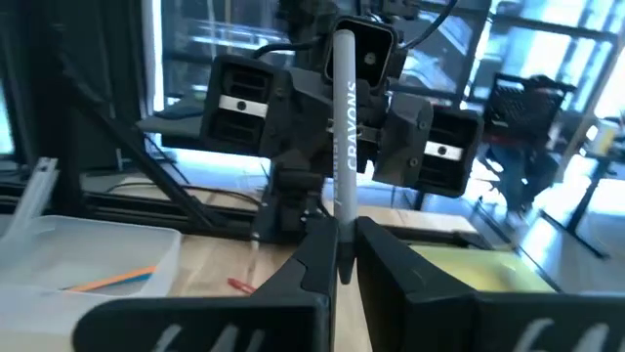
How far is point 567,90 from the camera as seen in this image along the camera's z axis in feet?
6.33

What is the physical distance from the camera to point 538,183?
8.586ft

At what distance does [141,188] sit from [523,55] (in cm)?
375.2

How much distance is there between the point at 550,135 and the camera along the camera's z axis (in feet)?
6.58

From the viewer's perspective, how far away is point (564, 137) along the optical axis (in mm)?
2128

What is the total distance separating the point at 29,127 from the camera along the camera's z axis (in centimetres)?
44.9

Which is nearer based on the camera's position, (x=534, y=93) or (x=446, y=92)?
(x=534, y=93)

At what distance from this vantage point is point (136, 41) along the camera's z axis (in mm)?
2503

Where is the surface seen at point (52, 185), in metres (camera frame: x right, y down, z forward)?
(-0.398, 0.013, 0.467)

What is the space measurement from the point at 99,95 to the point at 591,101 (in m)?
4.01

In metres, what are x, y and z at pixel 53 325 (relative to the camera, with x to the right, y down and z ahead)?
(-0.286, 0.160, 0.337)

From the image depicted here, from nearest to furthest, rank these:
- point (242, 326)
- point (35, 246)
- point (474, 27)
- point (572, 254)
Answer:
point (242, 326)
point (35, 246)
point (572, 254)
point (474, 27)

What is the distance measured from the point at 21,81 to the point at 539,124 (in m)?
2.37

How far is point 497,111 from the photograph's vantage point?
1.94 metres

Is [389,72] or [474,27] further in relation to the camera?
[474,27]

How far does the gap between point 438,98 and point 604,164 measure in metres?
1.53

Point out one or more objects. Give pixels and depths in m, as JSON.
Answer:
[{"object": "white stick", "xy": [345, 127], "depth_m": 0.110}]

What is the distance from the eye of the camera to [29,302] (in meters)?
0.34
